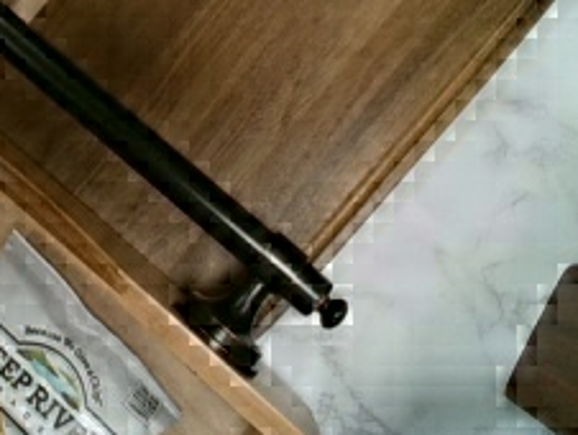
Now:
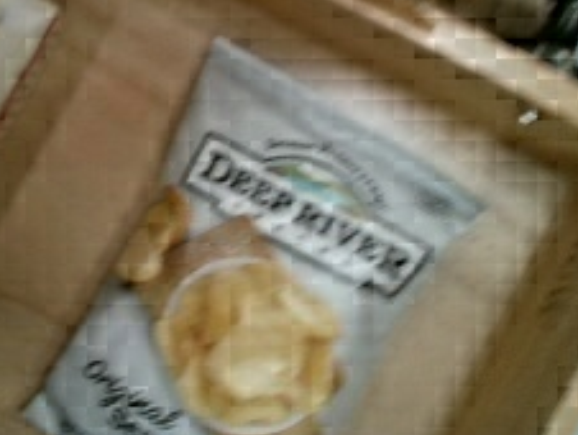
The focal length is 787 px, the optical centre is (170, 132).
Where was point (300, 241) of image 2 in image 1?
[26, 418]
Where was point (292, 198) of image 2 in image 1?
[31, 379]
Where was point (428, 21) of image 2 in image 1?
[120, 285]
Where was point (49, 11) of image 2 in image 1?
out of view
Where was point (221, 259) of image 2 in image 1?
out of view
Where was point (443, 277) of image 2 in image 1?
out of view
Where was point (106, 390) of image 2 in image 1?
out of view
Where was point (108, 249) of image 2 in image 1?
out of view
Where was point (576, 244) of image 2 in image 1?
out of view
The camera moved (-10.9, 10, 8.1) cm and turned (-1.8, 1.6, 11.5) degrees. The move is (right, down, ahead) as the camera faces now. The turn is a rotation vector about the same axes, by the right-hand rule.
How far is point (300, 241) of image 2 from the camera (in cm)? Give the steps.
Same point in image 1: (26, 418)
Lens distortion: small
With the camera's turn undone = (26, 418) rotated by (1.8, -1.6, -11.5) degrees = (62, 417)
Parallax in x = 62 − 300 = -238 px
Pixels from centre = 62 − 170 = -108 px
Depth = (focal length × move right − pixels from centre × move ahead) ÷ parallax = (787 × (-10.9) − (-108) × 8.1) ÷ (-238) = (-8578.3 − (-874.8)) ÷ (-238) = -7703.5 ÷ (-238) = 32.4 cm
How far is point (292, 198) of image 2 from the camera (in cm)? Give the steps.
Same point in image 1: (31, 379)
Lens distortion: small
With the camera's turn undone = (31, 379) rotated by (1.8, -1.6, -11.5) degrees = (59, 378)
Parallax in x = 59 − 292 = -233 px
Pixels from centre = 59 − 170 = -111 px
Depth = (focal length × move right − pixels from centre × move ahead) ÷ parallax = (787 × (-10.9) − (-111) × 8.1) ÷ (-233) = (-8578.3 − (-899.1)) ÷ (-233) = -7679.2 ÷ (-233) = 33.0 cm
